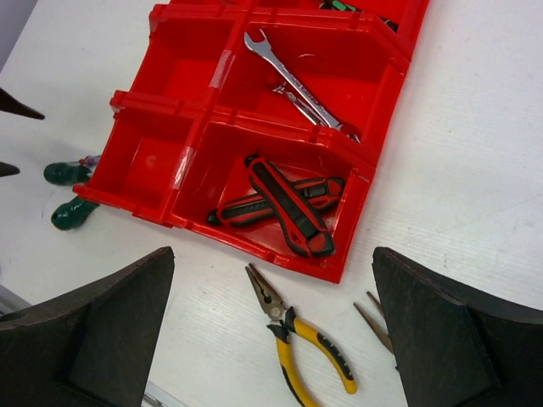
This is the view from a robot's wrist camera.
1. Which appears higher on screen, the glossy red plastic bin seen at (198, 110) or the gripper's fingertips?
the glossy red plastic bin seen at (198, 110)
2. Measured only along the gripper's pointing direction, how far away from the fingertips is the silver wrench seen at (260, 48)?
27.9cm
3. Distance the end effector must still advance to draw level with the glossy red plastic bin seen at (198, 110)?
21.9cm
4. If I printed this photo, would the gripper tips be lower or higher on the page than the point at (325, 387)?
higher
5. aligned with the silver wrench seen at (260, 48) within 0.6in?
nope
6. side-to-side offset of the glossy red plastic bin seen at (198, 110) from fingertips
left by 7.5cm
